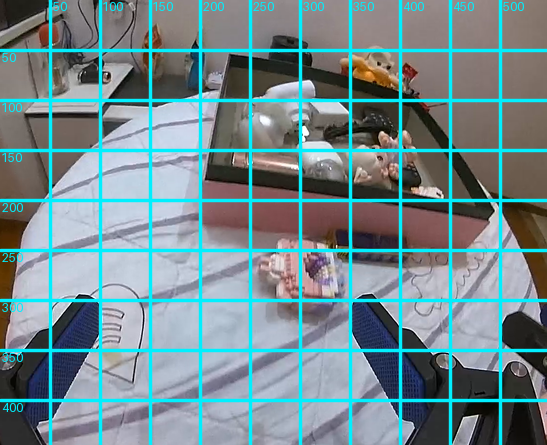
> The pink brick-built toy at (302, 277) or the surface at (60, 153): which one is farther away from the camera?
The farther one is the surface at (60, 153).
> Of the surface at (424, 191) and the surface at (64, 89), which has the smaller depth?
The surface at (424, 191) is nearer the lens.
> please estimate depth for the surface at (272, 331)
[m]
Somewhere near 0.190 m.
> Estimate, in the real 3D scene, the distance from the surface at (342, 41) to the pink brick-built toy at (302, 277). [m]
Looks like 1.148 m.
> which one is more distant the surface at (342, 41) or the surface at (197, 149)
Farther: the surface at (342, 41)
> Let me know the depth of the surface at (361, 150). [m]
Somewhere near 0.288 m.
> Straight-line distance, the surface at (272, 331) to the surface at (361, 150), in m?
Straight line: 0.193 m.
